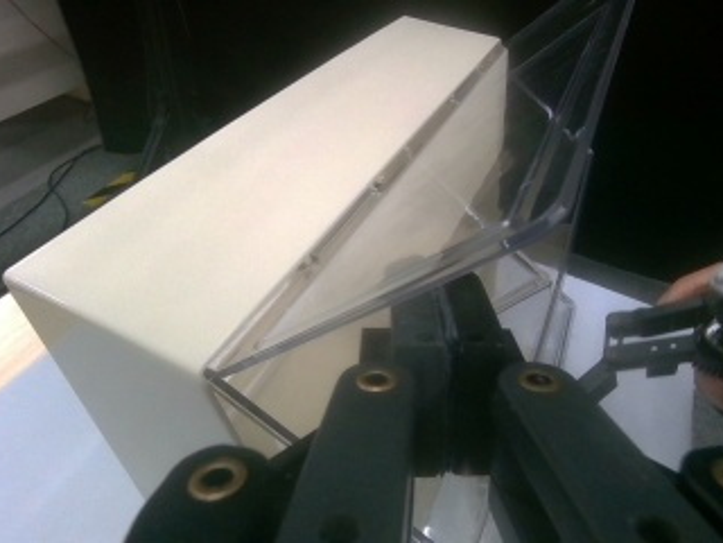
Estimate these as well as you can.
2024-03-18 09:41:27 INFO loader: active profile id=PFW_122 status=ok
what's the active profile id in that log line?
the active profile id is PFW_122.
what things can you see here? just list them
cream box, clear plastic cover, black gripper, part of a hand, cable
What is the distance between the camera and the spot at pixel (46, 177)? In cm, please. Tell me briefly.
Looks like 167.9 centimeters.
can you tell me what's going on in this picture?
a black gripper is up against a clear plastic cover on the side of a cream box, with another mechanical part and a bit of a hand off to the right.
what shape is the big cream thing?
it's a rectangular box shape with straight edges.
